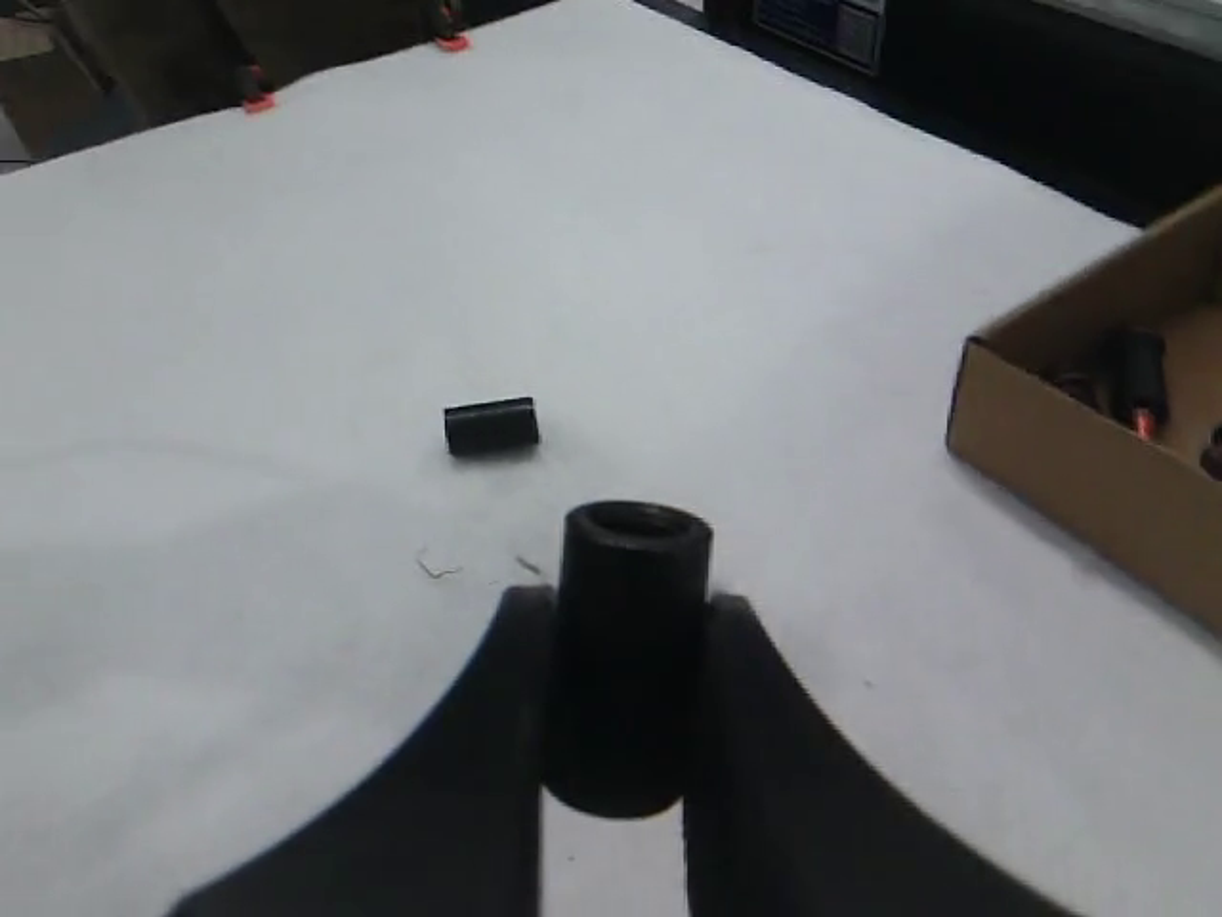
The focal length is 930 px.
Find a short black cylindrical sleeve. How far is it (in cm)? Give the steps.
Pixel: (629, 660)
Edges: (609, 818), (643, 503)
Size in pixels = √((643 − 609)² + (818 − 503)²) = 317 px
Physical size ≈ 3.7 cm
Depth = focal length × physical size / size in pixels = 930 × 3.7 / 317 = 10.9 cm
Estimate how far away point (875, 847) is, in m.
0.069
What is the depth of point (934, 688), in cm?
26.7
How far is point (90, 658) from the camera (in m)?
0.292
